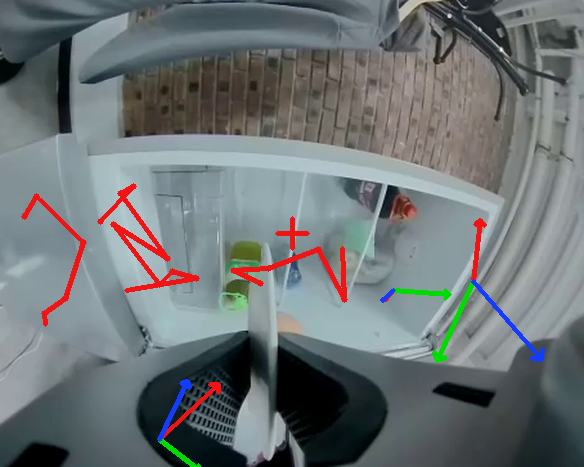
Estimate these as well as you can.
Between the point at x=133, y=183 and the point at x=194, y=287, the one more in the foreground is the point at x=133, y=183.
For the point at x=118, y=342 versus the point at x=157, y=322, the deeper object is the point at x=157, y=322.
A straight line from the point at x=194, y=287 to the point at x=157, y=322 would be 13 centimeters long.
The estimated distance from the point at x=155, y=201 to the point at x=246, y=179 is 36 centimeters.
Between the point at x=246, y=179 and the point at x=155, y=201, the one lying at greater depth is the point at x=246, y=179.
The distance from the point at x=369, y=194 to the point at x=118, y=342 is 69 centimeters.
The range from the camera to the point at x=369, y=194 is 51 centimeters.
